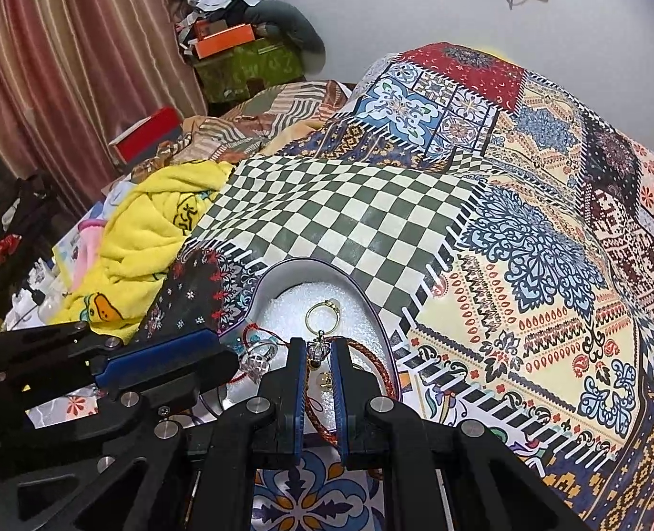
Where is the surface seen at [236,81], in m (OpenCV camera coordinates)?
(-0.433, -0.913, 1.197)

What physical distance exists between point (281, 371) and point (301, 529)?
0.094 m

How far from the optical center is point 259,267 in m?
0.200

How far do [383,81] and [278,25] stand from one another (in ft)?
3.720

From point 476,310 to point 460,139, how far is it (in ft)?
1.158

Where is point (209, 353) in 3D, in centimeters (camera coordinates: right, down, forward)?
(-4.5, 3.4, 10.4)

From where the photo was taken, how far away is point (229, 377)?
0.355ft

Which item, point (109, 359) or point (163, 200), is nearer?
point (109, 359)

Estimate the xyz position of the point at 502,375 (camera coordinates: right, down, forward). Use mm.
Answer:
(93, 57, 127)

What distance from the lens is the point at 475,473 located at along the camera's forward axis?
4.8 cm

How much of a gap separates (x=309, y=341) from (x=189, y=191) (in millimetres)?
343

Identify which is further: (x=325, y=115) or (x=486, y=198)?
(x=325, y=115)

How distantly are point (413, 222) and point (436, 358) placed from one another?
8.7 centimetres

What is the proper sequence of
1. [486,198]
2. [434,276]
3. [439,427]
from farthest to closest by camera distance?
1. [486,198]
2. [434,276]
3. [439,427]

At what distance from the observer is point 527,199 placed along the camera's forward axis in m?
0.222

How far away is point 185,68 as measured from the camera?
1233 mm

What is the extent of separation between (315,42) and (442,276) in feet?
5.139

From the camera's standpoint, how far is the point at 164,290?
10.33 inches

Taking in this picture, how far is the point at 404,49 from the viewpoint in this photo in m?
1.052

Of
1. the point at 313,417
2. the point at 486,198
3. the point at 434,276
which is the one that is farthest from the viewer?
the point at 486,198

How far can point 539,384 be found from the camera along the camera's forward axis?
0.380 ft

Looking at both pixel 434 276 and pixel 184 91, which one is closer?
pixel 434 276

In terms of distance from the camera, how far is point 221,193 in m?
0.300
